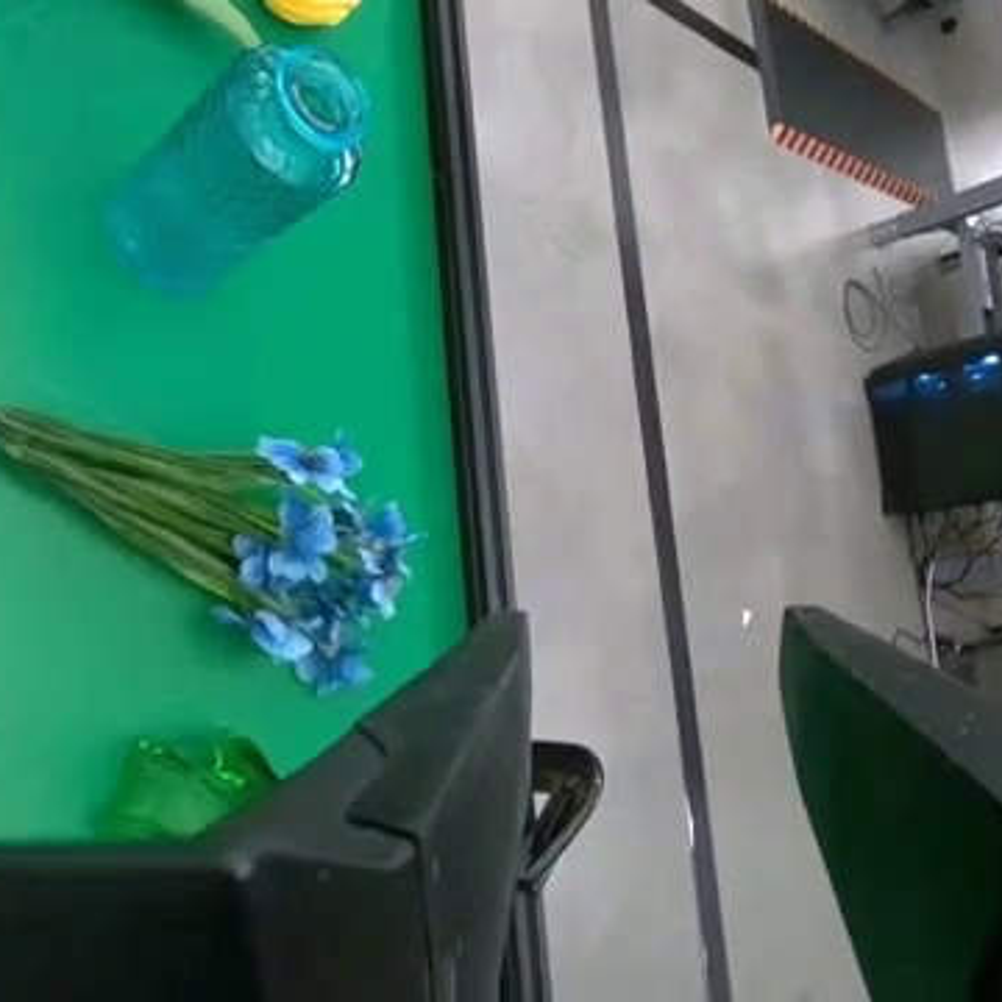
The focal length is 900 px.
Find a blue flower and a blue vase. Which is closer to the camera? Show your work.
Blue flower: at (304, 463), depth ~ 36.5 cm
Blue vase: at (257, 157), depth ~ 30.3 cm
Compare the depths: 30.3 < 36.5
Answer: blue vase
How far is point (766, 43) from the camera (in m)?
2.649
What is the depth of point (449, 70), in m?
0.521
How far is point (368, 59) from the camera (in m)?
0.494
